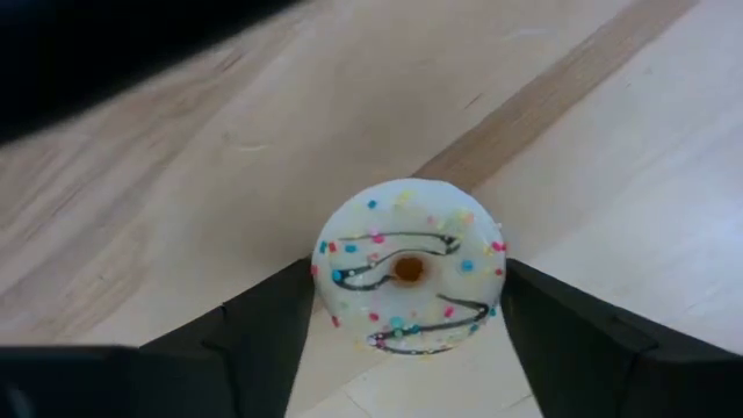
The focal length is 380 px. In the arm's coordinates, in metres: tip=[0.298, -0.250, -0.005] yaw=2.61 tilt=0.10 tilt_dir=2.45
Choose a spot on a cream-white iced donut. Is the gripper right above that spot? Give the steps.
Cream-white iced donut: pixel (409, 279)
Where the gripper would land: (408, 278)
Offset right in the image ≈ -0.002 m
Offset up in the image ≈ 0.008 m
Image right, in the arm's axes = (cos(yaw), sin(yaw)) = (cos(2.61), sin(2.61)) = (-0.862, 0.507)
Image up, in the arm's axes = (-sin(yaw), cos(yaw)) = (-0.507, -0.862)
Move = offset right × image right + offset up × image up = -0.002 × (-0.862, 0.507) + 0.008 × (-0.507, -0.862) = (-0.002, -0.008) m
Goal = tip + move = (0.298, -0.250) + (-0.002, -0.008) = (0.296, -0.258) m
Length of the move = √((-0.002)² + (-0.008)²) = 0.008 m
Lined up (within 0.02 m)? 0.008 < 0.02, so yes
